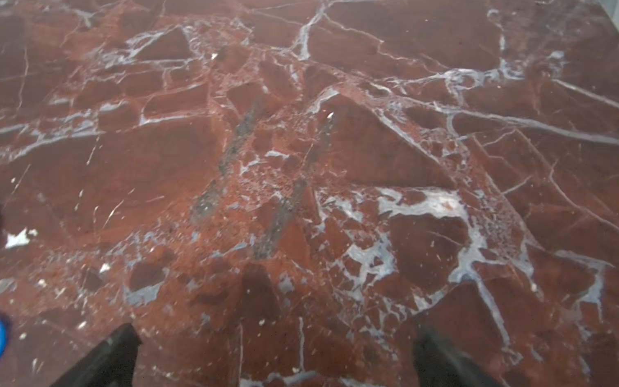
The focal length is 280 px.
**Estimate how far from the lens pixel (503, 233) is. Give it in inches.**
6.9 inches

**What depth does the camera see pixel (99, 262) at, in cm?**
13.1 centimetres

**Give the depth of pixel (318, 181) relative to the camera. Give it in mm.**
171 millimetres

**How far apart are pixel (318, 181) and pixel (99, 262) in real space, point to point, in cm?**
12.6 centimetres

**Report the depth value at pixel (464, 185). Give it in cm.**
18.5 centimetres

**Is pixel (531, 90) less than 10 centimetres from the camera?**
no

